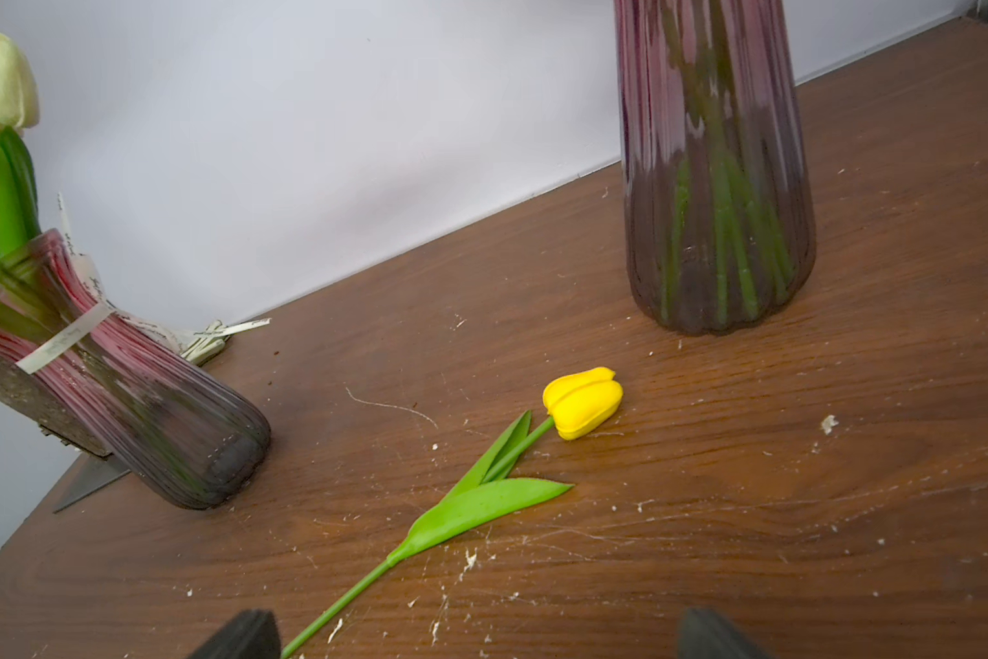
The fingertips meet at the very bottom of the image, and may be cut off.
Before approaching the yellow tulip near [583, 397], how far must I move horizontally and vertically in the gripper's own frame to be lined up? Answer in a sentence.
The sideways and vertical offset from the gripper's axis to the yellow tulip near [583, 397] is 7.2 centimeters right and 3.0 centimeters down.

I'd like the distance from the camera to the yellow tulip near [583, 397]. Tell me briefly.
Roughly 25.3 centimeters.

